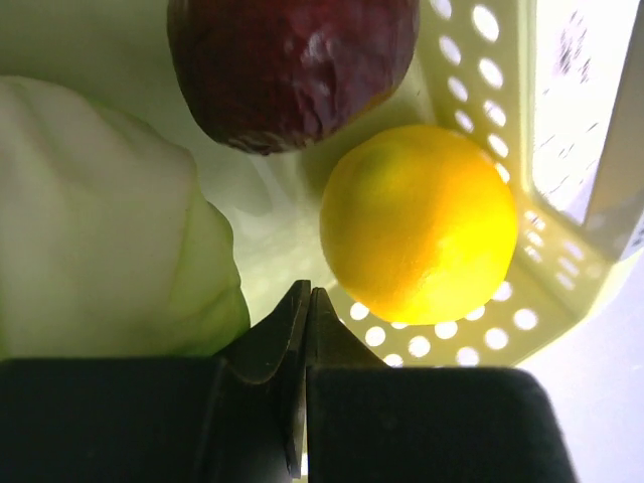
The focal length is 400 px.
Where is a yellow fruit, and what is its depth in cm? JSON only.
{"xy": [419, 228], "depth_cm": 11.8}
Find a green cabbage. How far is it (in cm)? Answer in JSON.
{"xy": [117, 264], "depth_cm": 7.4}
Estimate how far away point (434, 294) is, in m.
0.12
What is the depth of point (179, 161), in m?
0.09
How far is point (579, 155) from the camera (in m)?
0.23
